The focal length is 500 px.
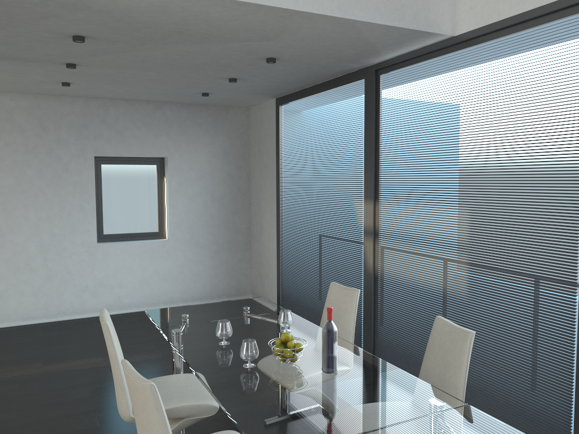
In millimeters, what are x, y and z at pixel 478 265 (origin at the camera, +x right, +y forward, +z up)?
(1287, 3413, -329)

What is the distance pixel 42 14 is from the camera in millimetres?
3045

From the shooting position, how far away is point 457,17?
3510 mm

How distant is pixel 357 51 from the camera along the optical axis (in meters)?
3.94

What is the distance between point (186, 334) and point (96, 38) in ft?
7.11

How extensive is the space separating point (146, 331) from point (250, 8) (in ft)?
12.9

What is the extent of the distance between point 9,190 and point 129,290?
184 centimetres

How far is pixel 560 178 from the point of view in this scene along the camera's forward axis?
2890mm

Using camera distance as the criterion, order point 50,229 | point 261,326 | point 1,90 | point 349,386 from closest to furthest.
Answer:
1. point 349,386
2. point 261,326
3. point 1,90
4. point 50,229

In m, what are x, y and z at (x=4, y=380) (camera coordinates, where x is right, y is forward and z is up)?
(-2.42, 4.27, -1.39)

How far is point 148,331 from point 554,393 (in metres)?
4.13

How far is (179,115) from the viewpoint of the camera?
660 centimetres

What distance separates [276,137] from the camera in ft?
20.5

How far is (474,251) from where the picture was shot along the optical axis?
3488 mm

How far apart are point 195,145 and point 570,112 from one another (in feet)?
15.9

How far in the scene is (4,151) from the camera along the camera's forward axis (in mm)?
5732

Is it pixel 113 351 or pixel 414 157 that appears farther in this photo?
pixel 414 157

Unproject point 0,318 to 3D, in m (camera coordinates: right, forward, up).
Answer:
(-3.36, 5.82, -1.18)

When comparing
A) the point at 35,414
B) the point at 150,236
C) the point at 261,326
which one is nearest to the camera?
the point at 261,326

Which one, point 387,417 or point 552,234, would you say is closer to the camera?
point 387,417

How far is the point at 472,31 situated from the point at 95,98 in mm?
4529

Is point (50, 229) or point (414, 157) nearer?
point (414, 157)

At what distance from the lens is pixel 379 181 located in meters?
4.43
